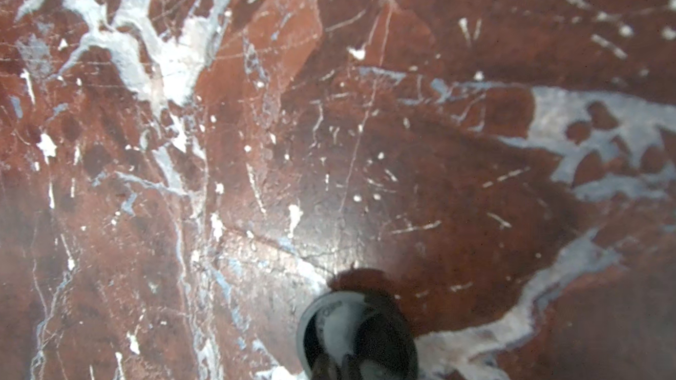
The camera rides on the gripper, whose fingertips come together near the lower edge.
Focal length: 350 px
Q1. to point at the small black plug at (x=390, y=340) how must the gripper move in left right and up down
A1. 0.6 inches right and 0.0 inches up

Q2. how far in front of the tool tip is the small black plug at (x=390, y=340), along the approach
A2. 0.3 inches

